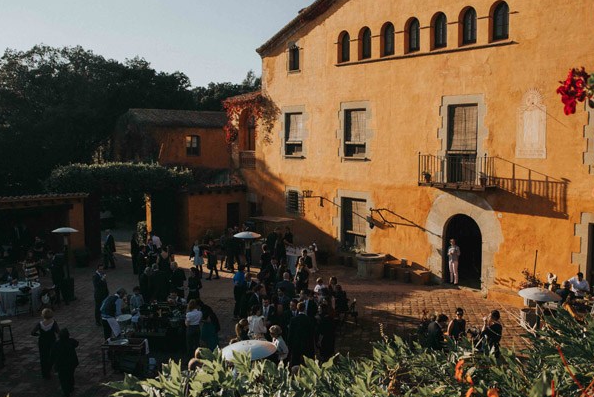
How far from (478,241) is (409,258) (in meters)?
2.39

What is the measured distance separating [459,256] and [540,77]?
20.2 feet

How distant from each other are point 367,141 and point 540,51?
22.3 feet

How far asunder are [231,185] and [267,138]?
280 cm

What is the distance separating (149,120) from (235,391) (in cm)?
3341

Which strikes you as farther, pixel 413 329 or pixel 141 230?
pixel 141 230

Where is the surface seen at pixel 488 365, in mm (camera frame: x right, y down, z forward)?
(1409, 1229, 4168)

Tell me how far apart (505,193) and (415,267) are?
4.20 m

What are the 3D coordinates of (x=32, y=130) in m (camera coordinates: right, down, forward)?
(-16.55, -4.28, 38.36)

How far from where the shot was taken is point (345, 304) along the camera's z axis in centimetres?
1403

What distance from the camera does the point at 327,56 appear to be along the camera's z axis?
21758 millimetres

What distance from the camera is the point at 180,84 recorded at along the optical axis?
155ft

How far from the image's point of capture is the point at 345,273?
20230 mm

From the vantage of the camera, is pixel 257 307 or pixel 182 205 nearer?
pixel 257 307

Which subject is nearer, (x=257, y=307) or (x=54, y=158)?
(x=257, y=307)

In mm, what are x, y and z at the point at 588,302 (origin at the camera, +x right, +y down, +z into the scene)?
(6865, 2453, 13150)

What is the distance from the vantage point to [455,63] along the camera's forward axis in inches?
686

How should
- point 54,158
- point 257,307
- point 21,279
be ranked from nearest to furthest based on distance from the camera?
point 257,307 < point 21,279 < point 54,158

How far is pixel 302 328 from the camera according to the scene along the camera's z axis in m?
10.5

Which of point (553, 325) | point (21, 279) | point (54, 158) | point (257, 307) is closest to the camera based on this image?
point (553, 325)

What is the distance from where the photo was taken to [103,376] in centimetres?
1158

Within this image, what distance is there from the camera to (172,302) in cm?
1334

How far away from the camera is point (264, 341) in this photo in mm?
9011
